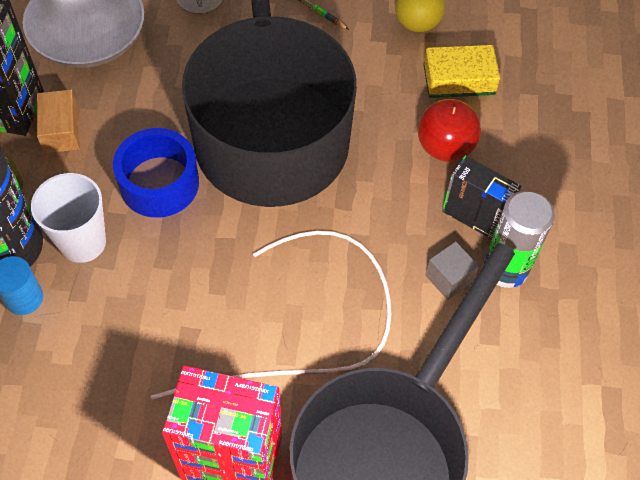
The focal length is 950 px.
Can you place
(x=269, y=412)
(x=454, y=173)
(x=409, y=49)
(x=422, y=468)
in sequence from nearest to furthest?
(x=269, y=412) → (x=422, y=468) → (x=454, y=173) → (x=409, y=49)

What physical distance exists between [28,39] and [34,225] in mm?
277

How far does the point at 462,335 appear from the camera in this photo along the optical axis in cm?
95.4

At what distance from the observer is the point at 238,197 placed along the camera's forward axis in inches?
44.72

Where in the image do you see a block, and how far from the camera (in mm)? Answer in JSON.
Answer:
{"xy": [57, 121], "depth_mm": 1149}

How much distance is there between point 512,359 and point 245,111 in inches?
17.82

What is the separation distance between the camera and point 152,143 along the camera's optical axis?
1.144 m

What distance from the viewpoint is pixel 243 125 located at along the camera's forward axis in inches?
46.97

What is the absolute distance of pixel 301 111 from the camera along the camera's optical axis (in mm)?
1205

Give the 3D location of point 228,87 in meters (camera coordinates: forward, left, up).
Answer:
(1.214, 0.117, 0.195)

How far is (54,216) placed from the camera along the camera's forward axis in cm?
108.3

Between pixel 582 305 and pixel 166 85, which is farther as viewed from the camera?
pixel 166 85

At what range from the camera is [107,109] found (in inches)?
47.48

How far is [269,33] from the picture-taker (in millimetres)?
1156

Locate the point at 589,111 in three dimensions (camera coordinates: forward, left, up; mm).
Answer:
(1219, -346, 165)

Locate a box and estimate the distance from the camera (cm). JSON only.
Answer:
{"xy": [223, 427], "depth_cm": 84.4}

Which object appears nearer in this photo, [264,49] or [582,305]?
[582,305]

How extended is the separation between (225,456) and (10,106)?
0.527 m

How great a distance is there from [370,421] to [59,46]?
643 mm
